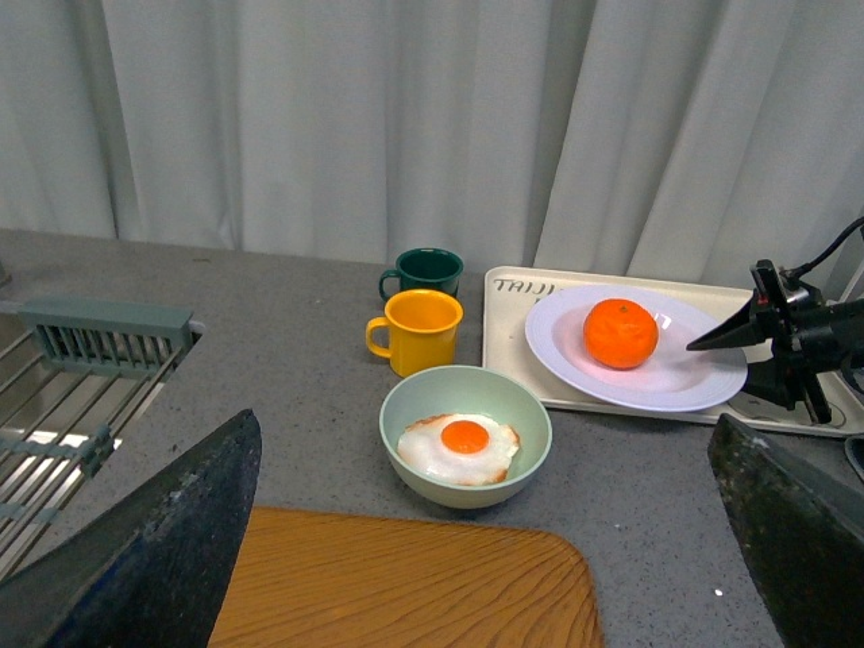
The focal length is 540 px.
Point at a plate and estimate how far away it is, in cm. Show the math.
Location: (679, 378)
Opposite edges: (526, 320), (746, 375)
Size in pixels = √((746 − 526)² + (375 − 320)²) = 227 px
Real size ≈ 22.6 cm
Depth = focal length × real size ÷ size in pixels = 540 × 22.6 ÷ 227 = 53.8 cm
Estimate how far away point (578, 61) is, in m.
0.60
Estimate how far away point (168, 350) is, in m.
0.63
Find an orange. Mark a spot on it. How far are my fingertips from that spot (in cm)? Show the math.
Where the fingertips would meet: pixel (485, 430), depth ≈ 10.2 cm
Orange: pixel (618, 331), depth ≈ 54.3 cm
Ahead = object depth − fingertip depth = 54.3 − 10.2 = 44.1 cm
Right of the fingertips ≈ 18.0 cm
Down from the fingertips ≈ -1.9 cm
Total distance = √(ahead² + right² + down²) = √(44.1² + 18.0² + (-1.9)²) = 47.7 cm
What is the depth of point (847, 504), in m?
0.07
